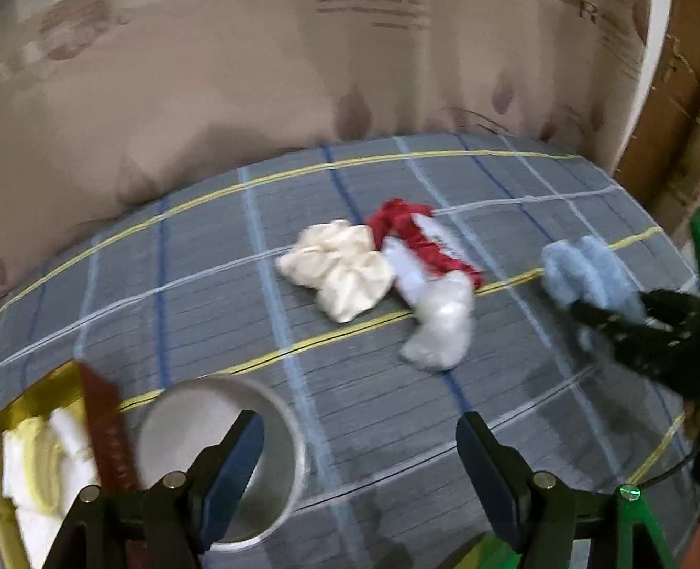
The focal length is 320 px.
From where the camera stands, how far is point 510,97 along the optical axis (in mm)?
430

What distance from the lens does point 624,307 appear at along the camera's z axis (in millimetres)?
185

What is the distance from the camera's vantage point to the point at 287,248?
303mm

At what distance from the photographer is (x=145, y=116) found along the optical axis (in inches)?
10.22

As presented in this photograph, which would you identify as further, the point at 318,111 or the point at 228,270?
the point at 318,111

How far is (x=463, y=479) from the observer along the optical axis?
0.170m

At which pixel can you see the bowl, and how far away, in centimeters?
[280, 467], 17.7 centimeters

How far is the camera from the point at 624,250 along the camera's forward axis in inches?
12.76

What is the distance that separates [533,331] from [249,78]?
1.256 ft

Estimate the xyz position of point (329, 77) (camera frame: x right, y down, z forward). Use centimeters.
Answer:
(-2.6, -25.0, 32.9)

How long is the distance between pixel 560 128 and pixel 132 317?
0.773 meters

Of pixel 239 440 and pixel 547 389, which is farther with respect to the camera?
pixel 547 389

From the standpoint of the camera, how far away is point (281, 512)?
0.158 metres

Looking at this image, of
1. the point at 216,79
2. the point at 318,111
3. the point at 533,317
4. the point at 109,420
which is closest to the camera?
the point at 109,420

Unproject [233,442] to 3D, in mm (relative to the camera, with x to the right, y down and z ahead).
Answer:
(-36, 47, 85)

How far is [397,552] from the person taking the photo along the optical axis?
0.141 m

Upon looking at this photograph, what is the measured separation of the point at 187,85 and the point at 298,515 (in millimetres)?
397

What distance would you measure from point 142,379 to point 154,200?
0.233 metres
